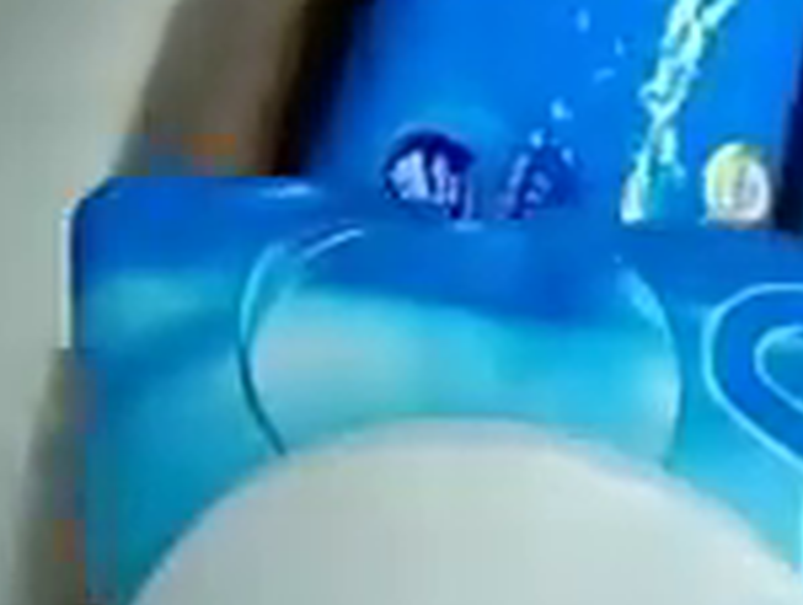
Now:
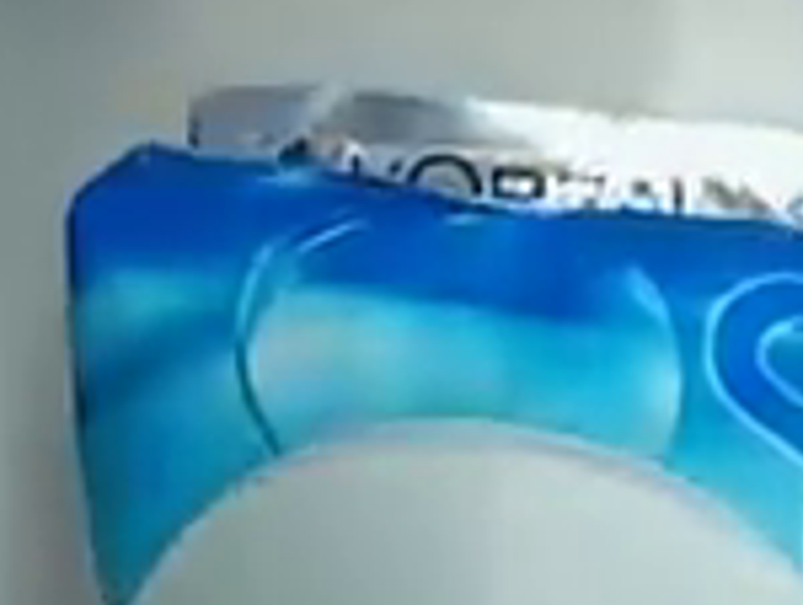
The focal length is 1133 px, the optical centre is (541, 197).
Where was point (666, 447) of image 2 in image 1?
moved
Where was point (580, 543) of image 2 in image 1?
moved
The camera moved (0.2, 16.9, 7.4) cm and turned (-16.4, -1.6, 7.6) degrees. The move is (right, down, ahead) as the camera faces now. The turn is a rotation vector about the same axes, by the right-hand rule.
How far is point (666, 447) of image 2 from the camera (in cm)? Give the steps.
Same point in image 1: it moved, so can't triangulate
Depth ≈ 7.5 cm
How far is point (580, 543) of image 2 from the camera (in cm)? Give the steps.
Same point in image 1: it moved, so can't triangulate
Depth ≈ 6.8 cm
